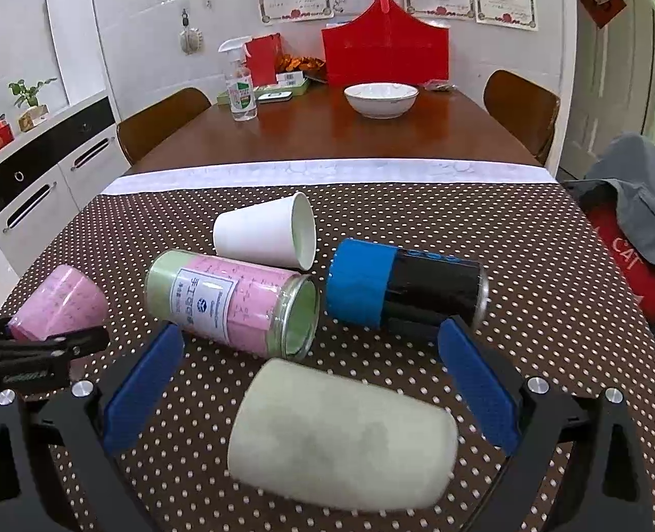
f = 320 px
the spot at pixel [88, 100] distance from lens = 987 millimetres
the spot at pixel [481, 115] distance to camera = 630 millimetres
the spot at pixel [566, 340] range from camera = 214 millimetres
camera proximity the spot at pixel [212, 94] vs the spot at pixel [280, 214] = The spot at pixel [280, 214]
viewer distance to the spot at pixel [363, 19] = 744 millimetres
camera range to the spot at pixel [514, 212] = 348 millimetres
